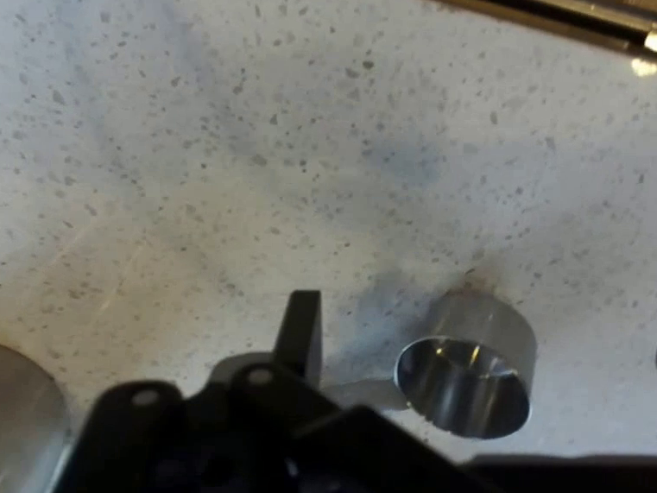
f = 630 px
<question>For my depth test, please say which of point x=41, y=308 and point x=432, y=336 is the farther object.
Options: point x=432, y=336 | point x=41, y=308</question>
<answer>point x=41, y=308</answer>
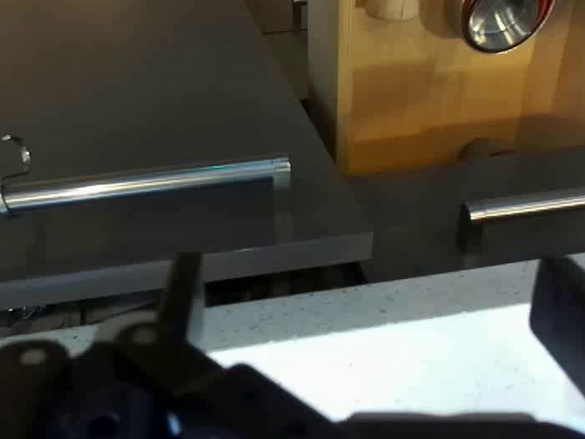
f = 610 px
<question>For my depth test, please say which of point x=346, y=216 and point x=210, y=408 is the farther object.
Options: point x=210, y=408 | point x=346, y=216</question>
<answer>point x=346, y=216</answer>
